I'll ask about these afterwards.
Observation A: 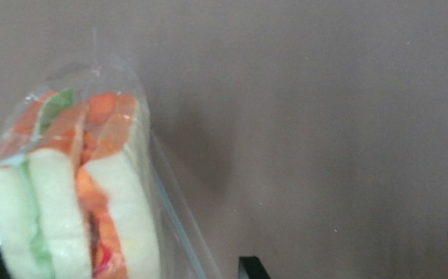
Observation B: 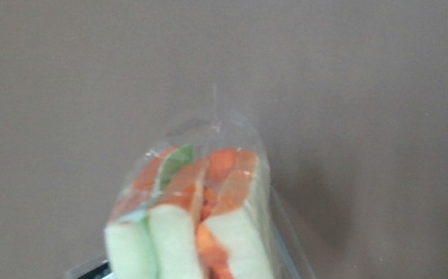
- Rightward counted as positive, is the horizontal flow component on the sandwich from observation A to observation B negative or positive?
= positive
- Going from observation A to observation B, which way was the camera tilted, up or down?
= up
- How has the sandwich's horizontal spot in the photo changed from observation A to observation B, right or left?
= right
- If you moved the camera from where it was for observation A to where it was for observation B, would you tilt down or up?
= up
